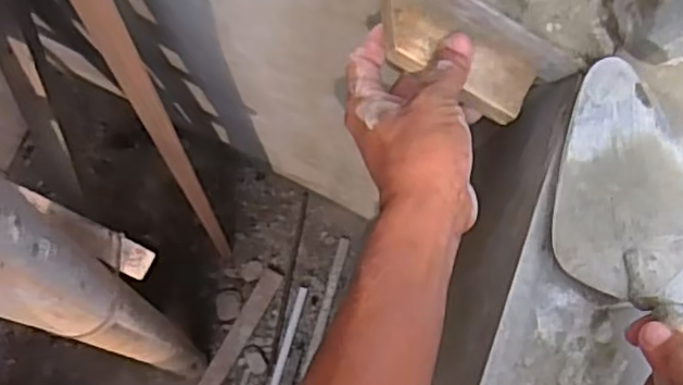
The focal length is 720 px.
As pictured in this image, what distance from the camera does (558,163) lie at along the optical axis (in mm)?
408

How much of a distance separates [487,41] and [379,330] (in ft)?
0.650

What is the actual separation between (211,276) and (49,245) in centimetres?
142.2

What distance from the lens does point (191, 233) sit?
196.4 centimetres

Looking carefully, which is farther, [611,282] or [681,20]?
[611,282]

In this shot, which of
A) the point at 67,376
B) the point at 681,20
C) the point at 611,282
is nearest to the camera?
the point at 681,20

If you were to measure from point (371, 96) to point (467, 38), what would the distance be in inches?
2.60

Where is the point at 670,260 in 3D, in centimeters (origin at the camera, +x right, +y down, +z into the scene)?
(19.2, 3.9, 39.9)

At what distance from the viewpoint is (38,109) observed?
1234mm

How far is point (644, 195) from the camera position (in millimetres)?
401

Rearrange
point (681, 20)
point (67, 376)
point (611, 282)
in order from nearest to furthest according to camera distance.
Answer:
point (681, 20), point (611, 282), point (67, 376)

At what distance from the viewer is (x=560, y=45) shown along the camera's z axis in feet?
1.378

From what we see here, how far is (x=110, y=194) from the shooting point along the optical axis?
1.895m

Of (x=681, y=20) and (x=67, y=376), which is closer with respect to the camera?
(x=681, y=20)

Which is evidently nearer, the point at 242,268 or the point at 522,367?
the point at 522,367

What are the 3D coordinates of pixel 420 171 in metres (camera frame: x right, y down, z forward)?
(0.043, -0.010, 0.377)

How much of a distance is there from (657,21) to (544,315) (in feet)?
0.566

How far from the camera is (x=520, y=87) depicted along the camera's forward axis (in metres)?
0.440

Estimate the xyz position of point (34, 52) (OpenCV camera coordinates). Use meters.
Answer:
(-0.416, -0.187, 1.086)

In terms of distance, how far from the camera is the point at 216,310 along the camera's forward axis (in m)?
1.945

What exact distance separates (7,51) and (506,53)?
0.837 meters

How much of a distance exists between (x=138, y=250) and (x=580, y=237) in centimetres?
50.8

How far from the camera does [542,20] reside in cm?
42.0
